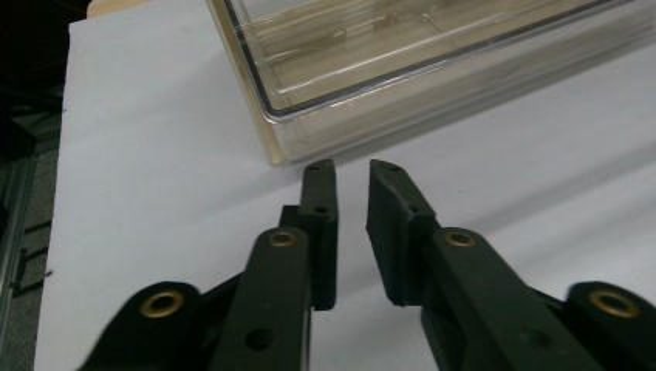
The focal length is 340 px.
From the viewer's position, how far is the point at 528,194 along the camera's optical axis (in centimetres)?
16.2

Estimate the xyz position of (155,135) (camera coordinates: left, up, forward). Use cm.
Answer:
(10.7, 3.2, 20.8)

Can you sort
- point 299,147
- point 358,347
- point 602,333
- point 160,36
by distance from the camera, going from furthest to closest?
point 160,36 > point 299,147 > point 358,347 > point 602,333

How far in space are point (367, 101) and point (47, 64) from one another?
1.298 meters

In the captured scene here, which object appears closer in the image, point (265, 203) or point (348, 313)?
point (348, 313)

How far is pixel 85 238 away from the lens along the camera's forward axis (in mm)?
171

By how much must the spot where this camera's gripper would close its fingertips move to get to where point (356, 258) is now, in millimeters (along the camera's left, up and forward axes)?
(-3, -31, 41)

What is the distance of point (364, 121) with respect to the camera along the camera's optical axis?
7.48 inches

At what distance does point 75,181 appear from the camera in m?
0.193

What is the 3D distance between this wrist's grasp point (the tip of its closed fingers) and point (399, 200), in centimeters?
2.6

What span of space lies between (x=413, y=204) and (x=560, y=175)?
125 mm

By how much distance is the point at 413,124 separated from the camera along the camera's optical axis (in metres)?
0.193

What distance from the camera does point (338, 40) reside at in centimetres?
23.4

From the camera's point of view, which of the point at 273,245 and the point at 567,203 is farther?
the point at 567,203

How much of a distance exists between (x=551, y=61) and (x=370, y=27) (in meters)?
0.118

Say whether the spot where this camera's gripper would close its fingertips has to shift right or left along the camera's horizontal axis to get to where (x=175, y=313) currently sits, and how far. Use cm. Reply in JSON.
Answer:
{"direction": "left", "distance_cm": 3.6}

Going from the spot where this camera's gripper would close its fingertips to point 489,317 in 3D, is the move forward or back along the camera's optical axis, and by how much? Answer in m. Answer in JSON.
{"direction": "back", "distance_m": 0.059}

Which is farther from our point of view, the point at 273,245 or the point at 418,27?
the point at 418,27

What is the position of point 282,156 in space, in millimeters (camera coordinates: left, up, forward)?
(25, 16, 186)

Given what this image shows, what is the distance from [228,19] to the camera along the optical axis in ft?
0.344

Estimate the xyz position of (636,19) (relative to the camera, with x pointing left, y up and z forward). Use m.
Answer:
(-0.200, 0.108, 0.217)

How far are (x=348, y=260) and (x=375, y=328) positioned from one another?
1.22 inches

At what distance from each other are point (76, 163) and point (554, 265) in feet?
0.853

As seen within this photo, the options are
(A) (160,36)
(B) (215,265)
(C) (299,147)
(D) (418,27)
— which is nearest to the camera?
(B) (215,265)

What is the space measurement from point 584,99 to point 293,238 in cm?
20.2

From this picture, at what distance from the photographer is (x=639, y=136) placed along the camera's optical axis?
0.173 metres

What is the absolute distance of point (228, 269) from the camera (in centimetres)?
15.6
